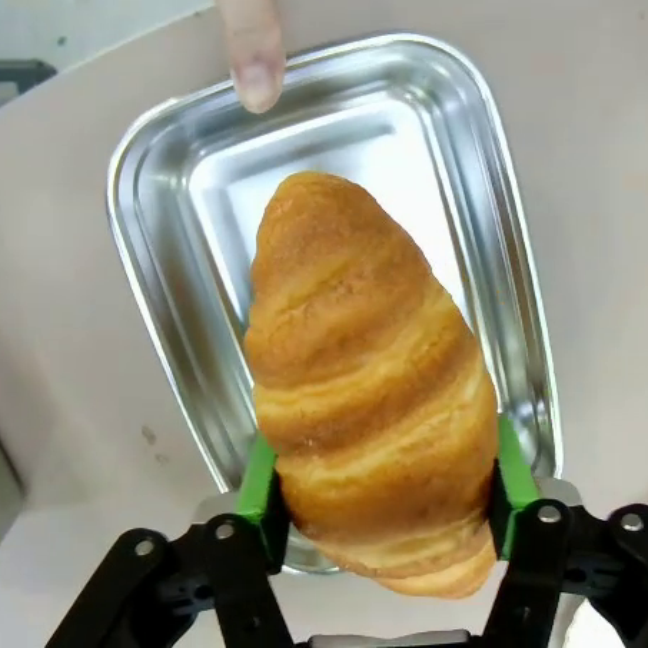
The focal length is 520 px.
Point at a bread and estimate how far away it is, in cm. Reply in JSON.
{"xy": [374, 391], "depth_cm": 10.9}
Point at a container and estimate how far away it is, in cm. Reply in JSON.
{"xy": [391, 112], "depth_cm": 19.4}
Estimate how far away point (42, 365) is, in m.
0.226
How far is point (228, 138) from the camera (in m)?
0.191
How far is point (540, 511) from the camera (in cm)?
10.0
